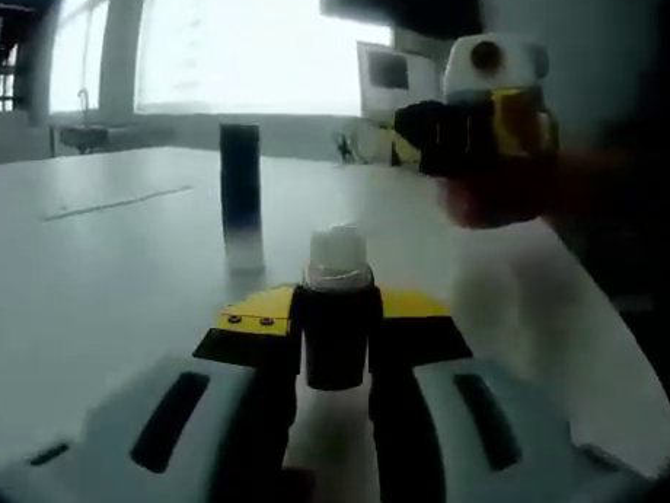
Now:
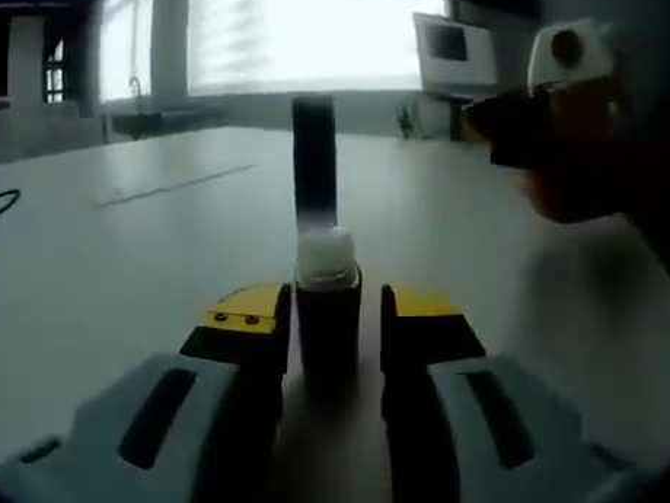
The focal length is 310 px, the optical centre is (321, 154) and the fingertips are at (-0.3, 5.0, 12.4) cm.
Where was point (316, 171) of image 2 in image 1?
[245, 193]
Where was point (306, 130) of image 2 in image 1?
[236, 158]
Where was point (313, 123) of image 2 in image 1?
[242, 151]
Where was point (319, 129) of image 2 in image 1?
[248, 157]
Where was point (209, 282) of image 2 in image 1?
[159, 300]
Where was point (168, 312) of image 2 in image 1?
[123, 328]
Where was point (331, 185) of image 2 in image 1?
[257, 206]
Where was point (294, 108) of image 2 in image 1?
[226, 137]
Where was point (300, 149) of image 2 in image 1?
[227, 172]
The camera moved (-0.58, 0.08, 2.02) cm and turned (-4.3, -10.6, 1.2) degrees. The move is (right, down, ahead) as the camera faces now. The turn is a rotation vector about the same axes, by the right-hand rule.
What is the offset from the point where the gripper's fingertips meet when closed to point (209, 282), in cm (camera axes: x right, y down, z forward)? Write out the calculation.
In image 1: (159, 300)
Lens distortion: too large to triangulate
Estimated depth ≈ 21.6 cm
Right of the camera ≈ -8.8 cm
Down from the camera ≈ 10.0 cm
Offset = (right, down, depth) - fingertips = (-8.8, 10.0, 21.6) - (-0.3, 5.0, 12.4) = (-8.5, 5.0, 9.2) cm
Would closing now pinch that exact spot? no
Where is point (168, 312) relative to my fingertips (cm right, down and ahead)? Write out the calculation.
In image 1: (123, 328)
Lens distortion: too large to triangulate
Estimated depth ≈ 17.4 cm
Right of the camera ≈ -10.5 cm
Down from the camera ≈ 10.9 cm
Offset = (right, down, depth) - fingertips = (-10.5, 10.9, 17.4) - (-0.3, 5.0, 12.4) = (-10.2, 5.9, 5.0) cm
Would closing now pinch that exact spot? no
